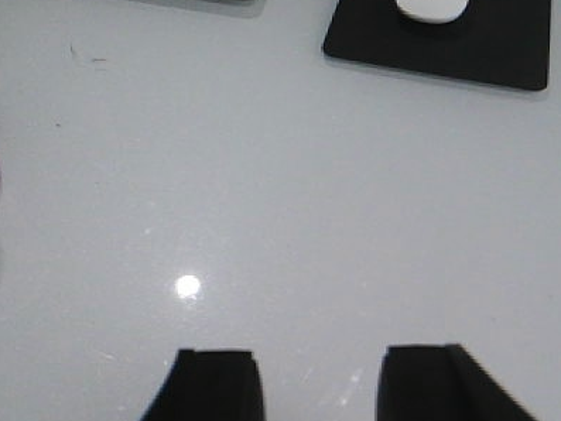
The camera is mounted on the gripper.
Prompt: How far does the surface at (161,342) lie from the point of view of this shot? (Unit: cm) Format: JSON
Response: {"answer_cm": 36.5}

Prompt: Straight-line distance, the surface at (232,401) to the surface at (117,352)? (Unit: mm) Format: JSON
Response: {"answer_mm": 282}

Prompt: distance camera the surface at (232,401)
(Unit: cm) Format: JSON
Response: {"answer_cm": 9.5}

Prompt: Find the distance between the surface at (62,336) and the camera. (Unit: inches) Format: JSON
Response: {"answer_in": 14.5}

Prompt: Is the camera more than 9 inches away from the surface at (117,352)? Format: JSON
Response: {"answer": true}

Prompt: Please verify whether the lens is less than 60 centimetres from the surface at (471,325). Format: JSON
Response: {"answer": true}

